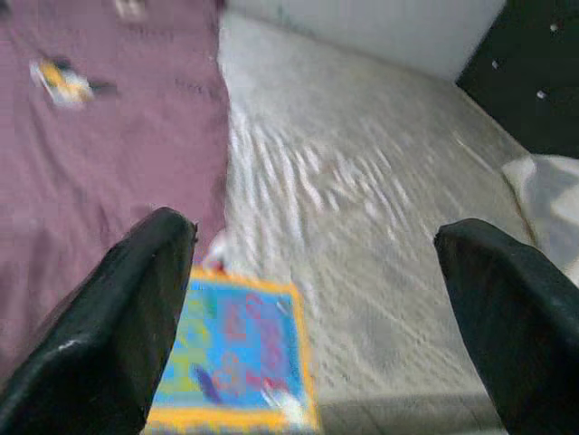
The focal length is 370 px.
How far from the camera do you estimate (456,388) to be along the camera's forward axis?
18.51 inches

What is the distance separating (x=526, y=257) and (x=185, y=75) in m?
0.83

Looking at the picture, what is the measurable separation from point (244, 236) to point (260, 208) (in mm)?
73

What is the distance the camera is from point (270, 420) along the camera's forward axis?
357 millimetres

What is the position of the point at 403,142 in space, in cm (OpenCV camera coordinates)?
(31.0, -19.5, 100.4)

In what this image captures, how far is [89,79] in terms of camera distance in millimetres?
667

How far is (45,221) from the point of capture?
360 mm

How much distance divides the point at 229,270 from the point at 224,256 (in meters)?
0.02

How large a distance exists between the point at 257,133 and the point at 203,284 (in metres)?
0.43

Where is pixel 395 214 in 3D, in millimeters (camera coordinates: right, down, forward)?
(206, 0, 719)

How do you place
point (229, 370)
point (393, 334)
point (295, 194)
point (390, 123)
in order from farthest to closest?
point (390, 123) → point (295, 194) → point (393, 334) → point (229, 370)

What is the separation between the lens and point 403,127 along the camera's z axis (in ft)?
3.59

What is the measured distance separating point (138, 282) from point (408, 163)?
0.92 metres

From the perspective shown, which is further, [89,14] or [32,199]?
[89,14]

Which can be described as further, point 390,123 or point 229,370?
point 390,123

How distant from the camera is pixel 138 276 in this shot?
67mm

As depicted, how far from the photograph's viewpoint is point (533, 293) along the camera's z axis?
6.5cm

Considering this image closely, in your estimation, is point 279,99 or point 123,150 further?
point 279,99

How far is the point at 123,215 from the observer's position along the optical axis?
1.441 feet

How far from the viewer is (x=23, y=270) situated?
0.30m

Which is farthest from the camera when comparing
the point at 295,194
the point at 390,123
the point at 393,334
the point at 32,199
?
the point at 390,123

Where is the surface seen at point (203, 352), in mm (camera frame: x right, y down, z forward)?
(-88, 139, 371)
